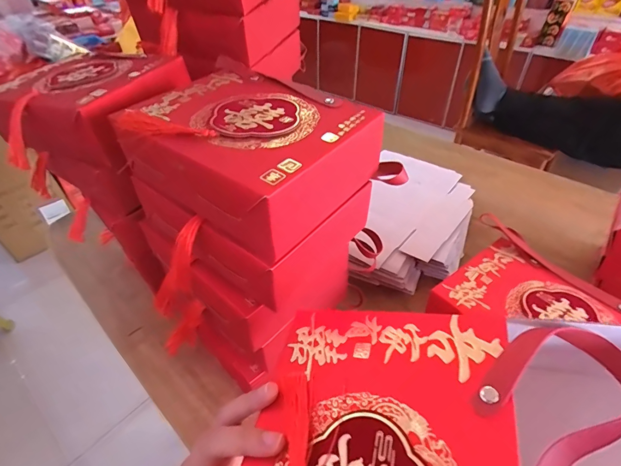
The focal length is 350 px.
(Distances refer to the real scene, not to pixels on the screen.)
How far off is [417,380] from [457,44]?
254.8cm

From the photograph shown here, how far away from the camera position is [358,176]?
28.4 centimetres

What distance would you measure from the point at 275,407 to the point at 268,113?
0.208m

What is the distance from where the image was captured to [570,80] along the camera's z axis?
1.657m

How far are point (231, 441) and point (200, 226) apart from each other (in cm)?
15.2

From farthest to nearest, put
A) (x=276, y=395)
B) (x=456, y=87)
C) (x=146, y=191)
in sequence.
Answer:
(x=456, y=87), (x=146, y=191), (x=276, y=395)

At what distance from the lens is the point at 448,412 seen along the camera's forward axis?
0.169 meters

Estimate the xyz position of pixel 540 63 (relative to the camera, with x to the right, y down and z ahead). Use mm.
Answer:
(1365, -1007, 2088)

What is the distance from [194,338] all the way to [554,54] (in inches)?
93.22

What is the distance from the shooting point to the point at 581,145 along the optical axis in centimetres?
138.2

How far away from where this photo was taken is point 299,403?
0.200 metres

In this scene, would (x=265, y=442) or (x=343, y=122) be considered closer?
(x=265, y=442)

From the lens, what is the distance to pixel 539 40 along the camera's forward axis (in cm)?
201.8

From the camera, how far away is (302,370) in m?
0.215

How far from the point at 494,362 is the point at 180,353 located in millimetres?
348

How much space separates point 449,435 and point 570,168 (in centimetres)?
187.8

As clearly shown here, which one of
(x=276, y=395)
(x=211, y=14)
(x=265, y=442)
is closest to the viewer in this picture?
(x=265, y=442)

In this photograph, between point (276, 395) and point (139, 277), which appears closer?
point (276, 395)

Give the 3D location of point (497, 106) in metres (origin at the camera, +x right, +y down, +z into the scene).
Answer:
(0.771, -0.520, 1.450)

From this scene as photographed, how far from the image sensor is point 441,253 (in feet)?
1.657

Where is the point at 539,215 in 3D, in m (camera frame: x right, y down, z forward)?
(0.416, -0.031, 0.639)

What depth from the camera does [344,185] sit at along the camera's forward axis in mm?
270

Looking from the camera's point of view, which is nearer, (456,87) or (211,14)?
(211,14)
